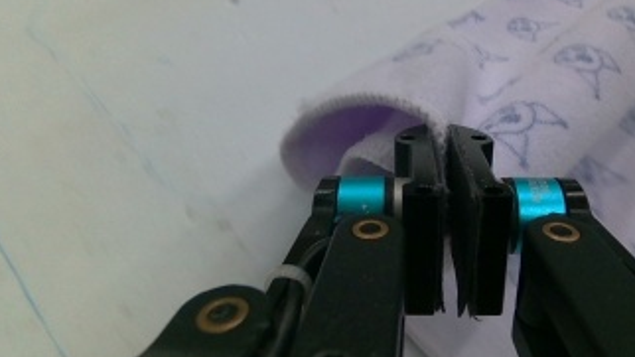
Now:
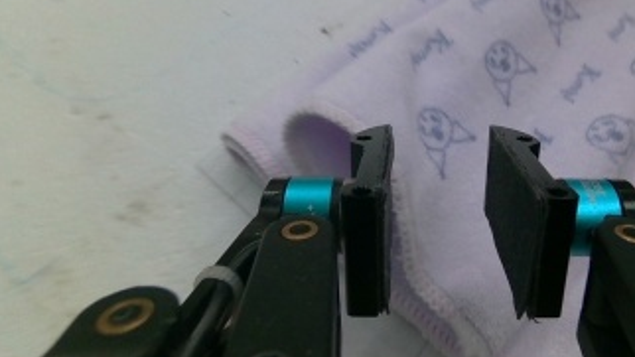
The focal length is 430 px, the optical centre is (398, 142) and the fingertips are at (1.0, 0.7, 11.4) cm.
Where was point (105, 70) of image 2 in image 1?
[220, 158]
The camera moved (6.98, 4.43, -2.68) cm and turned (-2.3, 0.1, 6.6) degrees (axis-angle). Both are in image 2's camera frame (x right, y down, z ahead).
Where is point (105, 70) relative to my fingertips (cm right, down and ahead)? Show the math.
Match in image 1: (220, 158)
Lens distortion: small
Corrected for the turn = (220, 158) rotated by (2.3, -0.1, -6.6) degrees = (221, 161)
Shift in x = 221 - 105 = 116 px
Pixels from centre = 221 - 398 = -177 px
Depth = (focal length × move right - pixels from centre × move ahead) / shift = (430 × 6.98 - (-177) × (-2.68)) / 116 = (3001.4 - 474.36) / 116 = 2527.04 / 116 = 21.8 cm
Right of the camera ≈ -15.0 cm
Down from the camera ≈ -3.7 cm
Offset = (right, down, depth) - fingertips = (-15.0, -3.7, 21.8) - (1.0, 0.7, 11.4) = (-16.0, -4.4, 10.4) cm
Between the fingers? no
